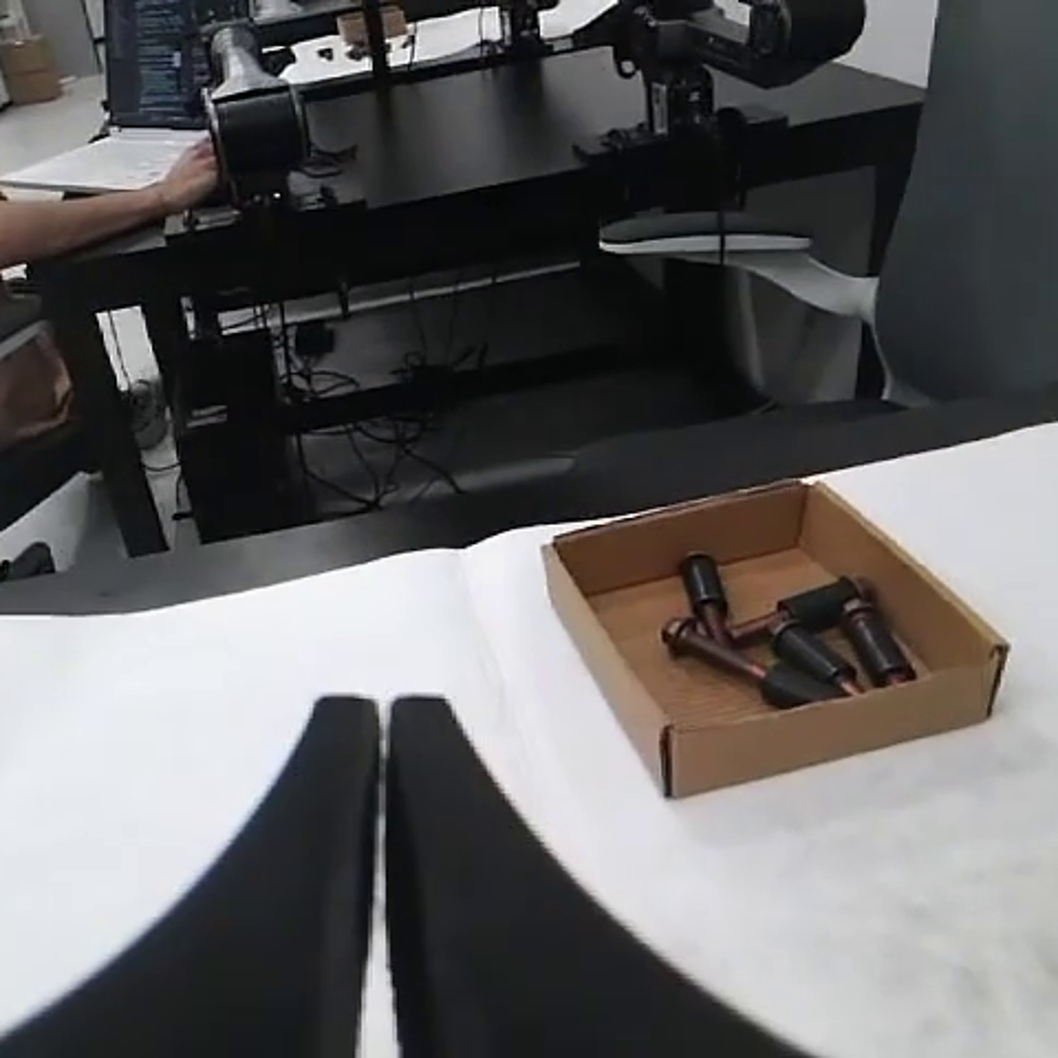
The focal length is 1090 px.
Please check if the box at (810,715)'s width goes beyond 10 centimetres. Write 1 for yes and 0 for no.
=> 1
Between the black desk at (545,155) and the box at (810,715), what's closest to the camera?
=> the box
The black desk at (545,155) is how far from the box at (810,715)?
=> 113.4 centimetres
